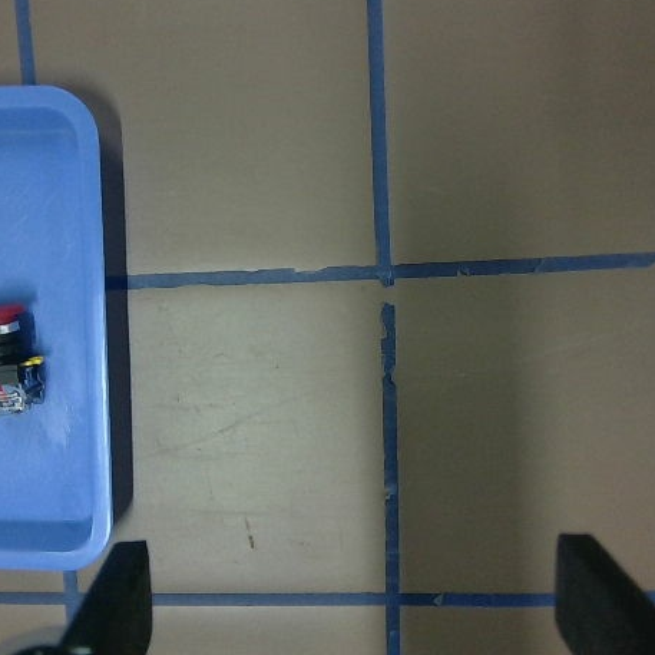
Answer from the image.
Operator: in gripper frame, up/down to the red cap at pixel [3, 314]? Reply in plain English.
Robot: 2.3 cm up relative to the gripper axis.
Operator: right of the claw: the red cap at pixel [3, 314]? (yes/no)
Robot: No
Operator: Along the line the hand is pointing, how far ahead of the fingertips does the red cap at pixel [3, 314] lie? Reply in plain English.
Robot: 29.8 cm from the fingertips.
